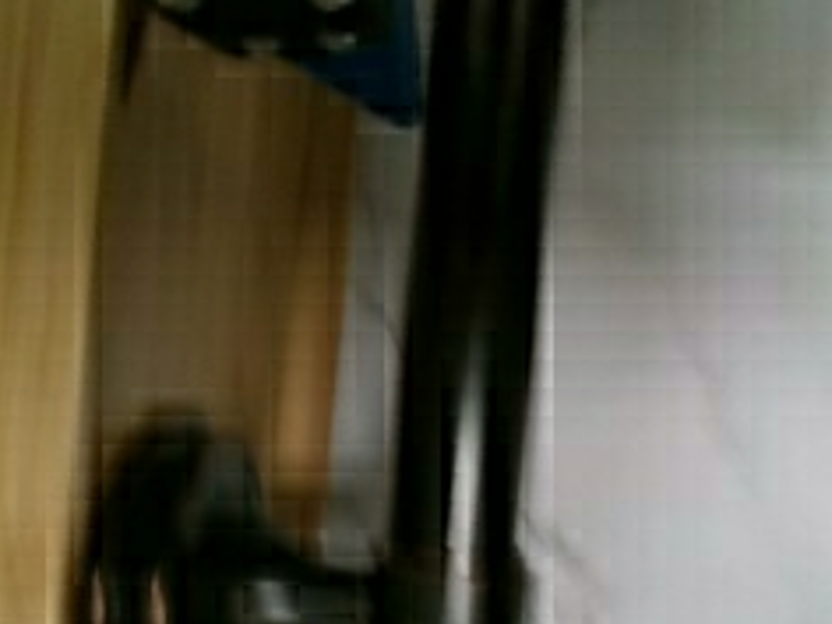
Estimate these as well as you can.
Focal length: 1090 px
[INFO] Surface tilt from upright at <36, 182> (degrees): 87
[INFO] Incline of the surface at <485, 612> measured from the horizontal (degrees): 37
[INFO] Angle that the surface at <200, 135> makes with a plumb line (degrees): 3
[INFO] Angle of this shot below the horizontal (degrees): 77
